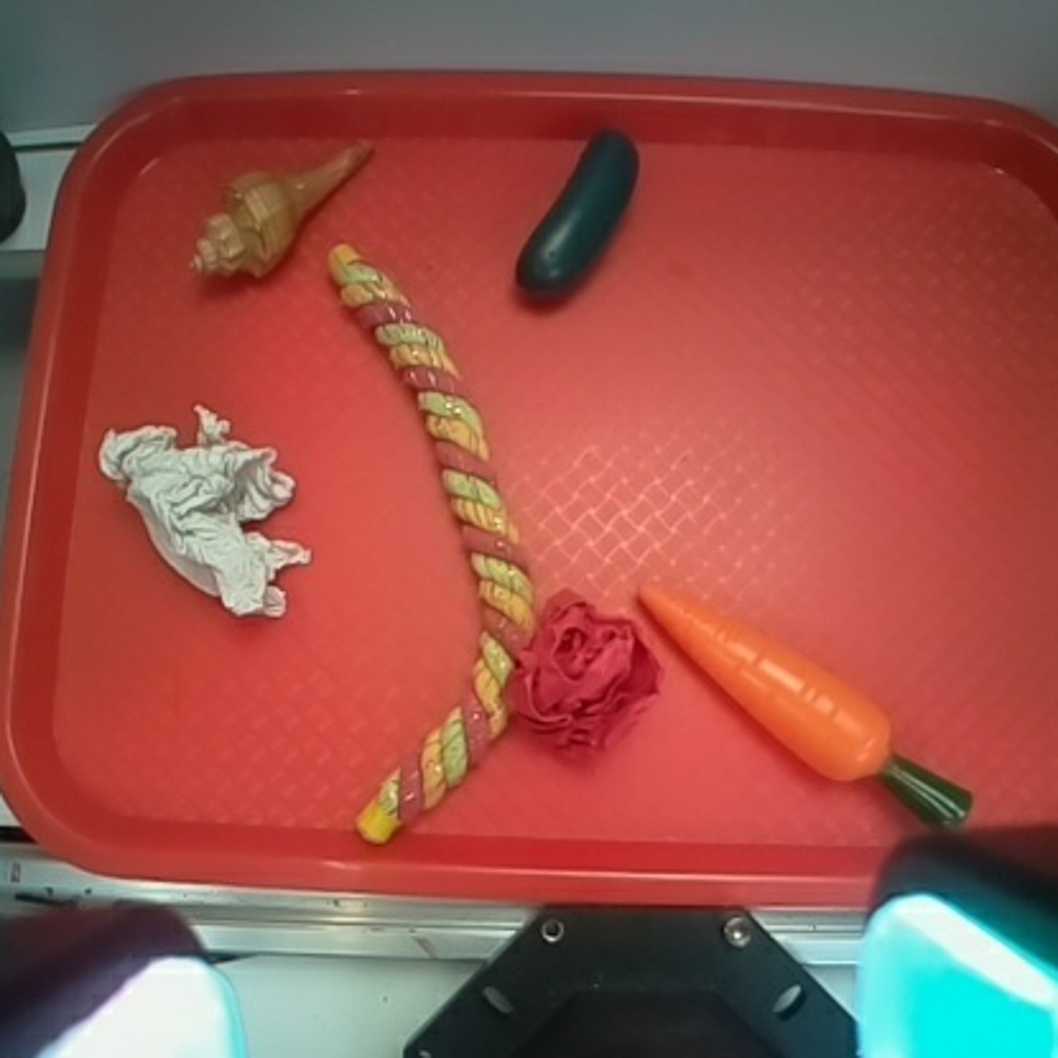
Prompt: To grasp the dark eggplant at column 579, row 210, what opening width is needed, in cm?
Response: 2.3 centimeters

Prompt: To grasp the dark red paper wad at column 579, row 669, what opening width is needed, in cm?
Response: 3.9 centimeters

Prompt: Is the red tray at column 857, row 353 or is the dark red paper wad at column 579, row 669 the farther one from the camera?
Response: the red tray

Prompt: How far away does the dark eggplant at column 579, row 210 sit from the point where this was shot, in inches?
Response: 11.2 inches

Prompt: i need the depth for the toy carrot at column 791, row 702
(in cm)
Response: 26.1 centimeters

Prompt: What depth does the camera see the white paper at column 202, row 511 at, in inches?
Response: 10.1 inches

